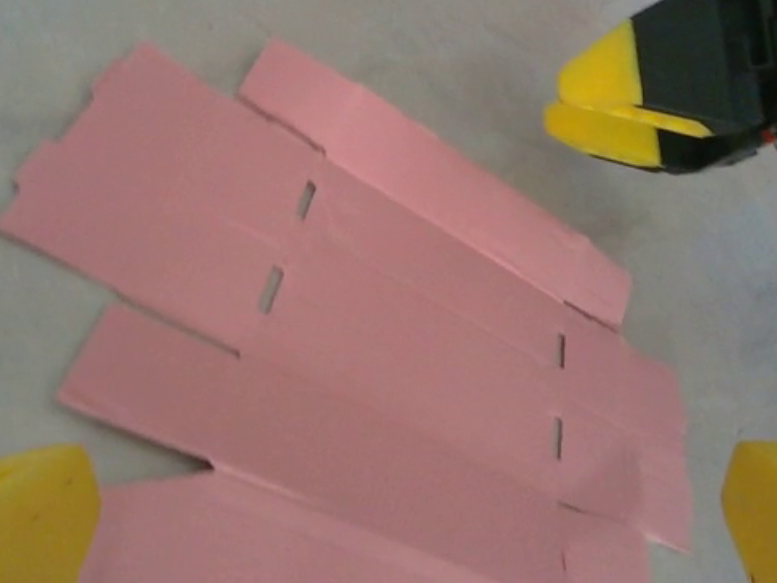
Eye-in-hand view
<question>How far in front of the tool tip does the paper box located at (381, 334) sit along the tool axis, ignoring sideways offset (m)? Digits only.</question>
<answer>0.140</answer>
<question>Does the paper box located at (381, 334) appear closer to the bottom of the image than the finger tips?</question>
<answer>no</answer>
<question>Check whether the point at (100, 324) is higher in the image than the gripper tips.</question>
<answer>yes</answer>
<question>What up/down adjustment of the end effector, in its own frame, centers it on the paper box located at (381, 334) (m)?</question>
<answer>0.071 down</answer>
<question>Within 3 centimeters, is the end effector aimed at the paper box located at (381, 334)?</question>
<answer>no</answer>
